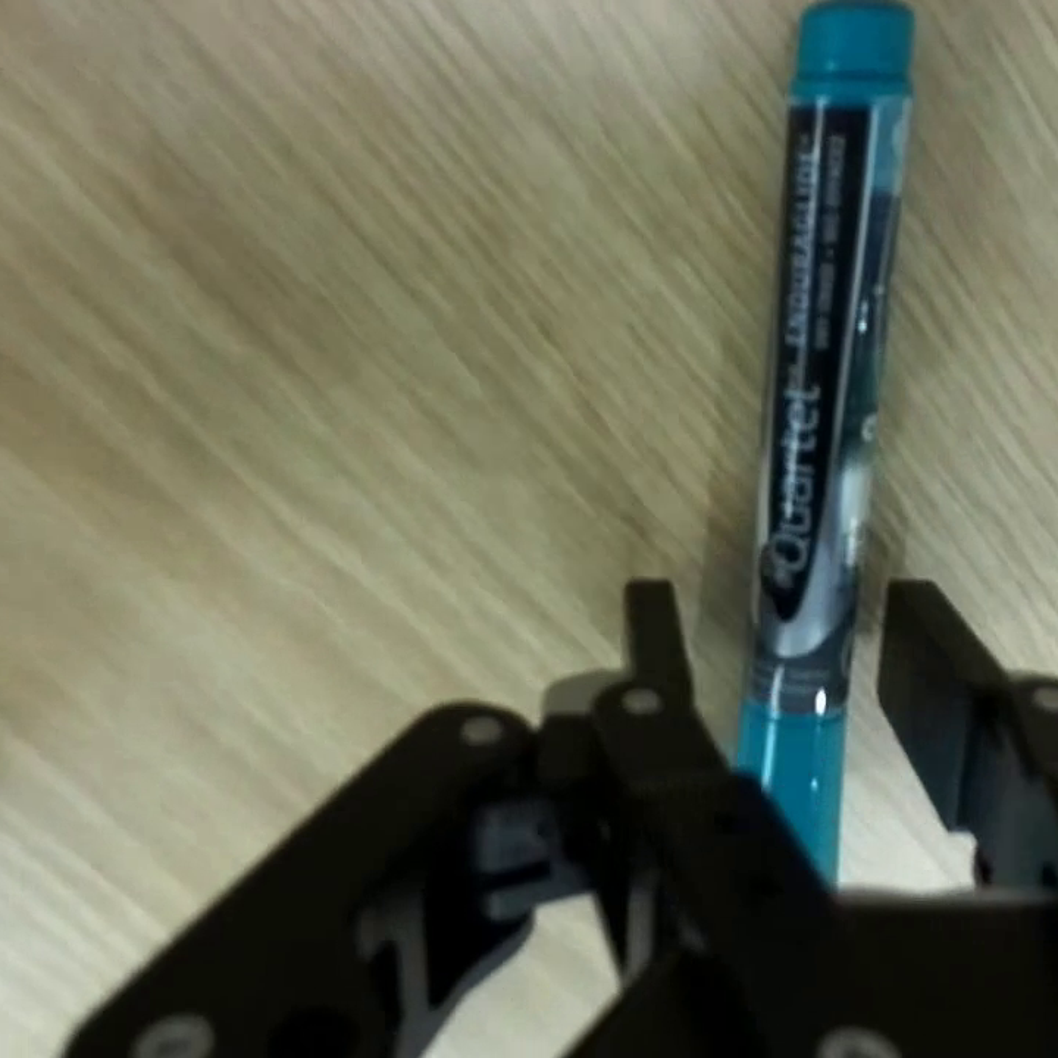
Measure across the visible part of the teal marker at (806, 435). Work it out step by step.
Real span: about 1.5 cm
Edges: (768, 432), (874, 443)
Apparent span = sqrt((874 - 768)^2 + (443 - 432)^2) = 107 px
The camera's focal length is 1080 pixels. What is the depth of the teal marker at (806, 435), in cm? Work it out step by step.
Distance = focal length * real span / apparent span = 1080 * 1.5 / 107 = 15.1 cm
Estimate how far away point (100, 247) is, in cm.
14.7
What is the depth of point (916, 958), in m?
0.088
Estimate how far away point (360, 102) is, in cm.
14.0
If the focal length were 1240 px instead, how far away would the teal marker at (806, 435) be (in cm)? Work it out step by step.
Distance = focal length * real span / apparent span = 1240 * 1.5 / 107 = 17.4 cm
